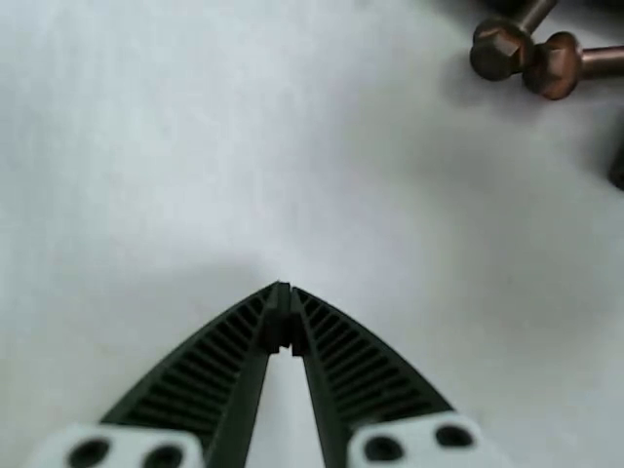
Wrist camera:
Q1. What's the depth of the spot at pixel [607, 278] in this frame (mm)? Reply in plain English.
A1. Measured from the camera, the spot at pixel [607, 278] is 138 mm away.

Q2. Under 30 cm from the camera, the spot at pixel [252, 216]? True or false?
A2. True

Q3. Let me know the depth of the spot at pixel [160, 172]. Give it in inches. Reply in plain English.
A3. The z-distance from the camera to the spot at pixel [160, 172] is 5.8 in.

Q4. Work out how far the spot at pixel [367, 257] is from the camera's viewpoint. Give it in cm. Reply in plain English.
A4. Relative to the camera, the spot at pixel [367, 257] sits at a depth of 14.1 cm.

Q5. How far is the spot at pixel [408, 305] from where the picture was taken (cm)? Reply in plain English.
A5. Relative to the camera, the spot at pixel [408, 305] sits at a depth of 13.9 cm.

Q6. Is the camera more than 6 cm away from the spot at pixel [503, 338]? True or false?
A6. True

